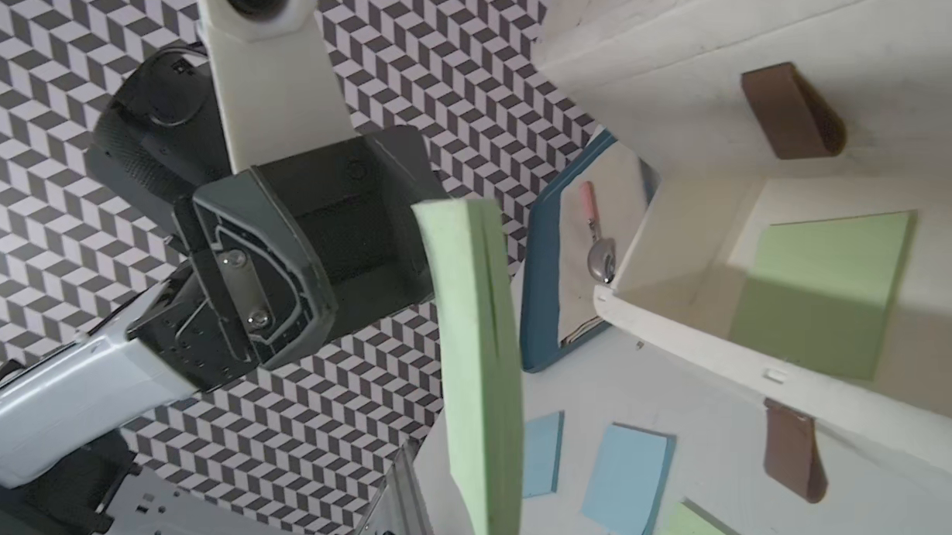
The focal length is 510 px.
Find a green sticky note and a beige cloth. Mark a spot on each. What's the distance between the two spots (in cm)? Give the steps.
Green sticky note: pixel (823, 276), depth ≈ 25.2 cm
Beige cloth: pixel (612, 173), depth ≈ 62.7 cm
Gap across the image ≈ 11.2 cm
Depth gap = 62.7 − 25.2 = 37.5 cm
Total distance = √(gap across the image² + depth gap²) = √(11.2² + 37.5²) = 39.1 cm
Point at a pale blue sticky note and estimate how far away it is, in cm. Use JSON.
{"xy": [622, 502], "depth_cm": 40.5}
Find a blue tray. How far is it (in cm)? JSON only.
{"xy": [539, 276], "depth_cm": 67.7}
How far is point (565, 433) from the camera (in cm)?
49.7
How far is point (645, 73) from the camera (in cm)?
20.6
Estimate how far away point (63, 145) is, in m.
0.60
